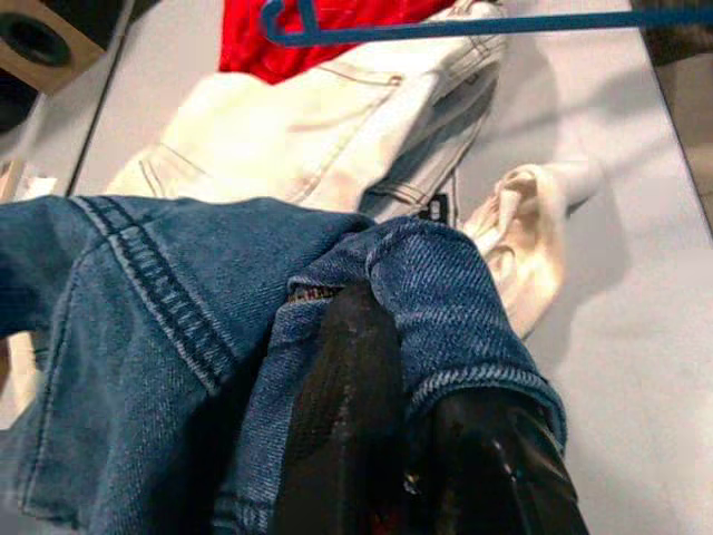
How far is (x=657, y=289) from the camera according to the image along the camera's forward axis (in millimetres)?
207

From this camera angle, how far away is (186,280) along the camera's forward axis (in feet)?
0.352

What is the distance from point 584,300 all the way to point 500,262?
0.146 ft

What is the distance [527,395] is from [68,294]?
0.114 meters

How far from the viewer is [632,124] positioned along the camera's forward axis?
0.782 feet

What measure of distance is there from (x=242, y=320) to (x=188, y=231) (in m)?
0.032

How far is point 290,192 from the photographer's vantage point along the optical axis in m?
0.265

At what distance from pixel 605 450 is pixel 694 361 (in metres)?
0.054

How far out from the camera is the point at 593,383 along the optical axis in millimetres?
207

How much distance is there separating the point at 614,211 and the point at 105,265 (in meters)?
0.226

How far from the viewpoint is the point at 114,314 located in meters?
0.109

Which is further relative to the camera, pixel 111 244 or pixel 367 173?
pixel 367 173

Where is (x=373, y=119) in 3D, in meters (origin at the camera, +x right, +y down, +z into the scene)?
(0.006, -0.085, 0.256)

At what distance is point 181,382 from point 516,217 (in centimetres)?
18.0

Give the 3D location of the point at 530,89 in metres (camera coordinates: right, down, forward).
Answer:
(0.105, -0.112, 0.279)

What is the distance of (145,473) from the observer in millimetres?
94

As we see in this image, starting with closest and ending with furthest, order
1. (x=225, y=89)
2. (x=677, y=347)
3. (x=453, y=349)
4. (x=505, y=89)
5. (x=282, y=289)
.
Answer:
1. (x=453, y=349)
2. (x=282, y=289)
3. (x=677, y=347)
4. (x=505, y=89)
5. (x=225, y=89)

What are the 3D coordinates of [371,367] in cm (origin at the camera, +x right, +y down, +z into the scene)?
(0.1, 1.4, 6.5)

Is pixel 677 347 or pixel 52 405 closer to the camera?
pixel 52 405

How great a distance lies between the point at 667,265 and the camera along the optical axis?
0.207 meters

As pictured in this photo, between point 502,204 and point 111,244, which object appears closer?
point 111,244

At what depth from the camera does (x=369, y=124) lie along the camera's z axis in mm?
257

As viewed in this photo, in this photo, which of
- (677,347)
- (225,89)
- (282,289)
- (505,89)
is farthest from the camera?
(225,89)
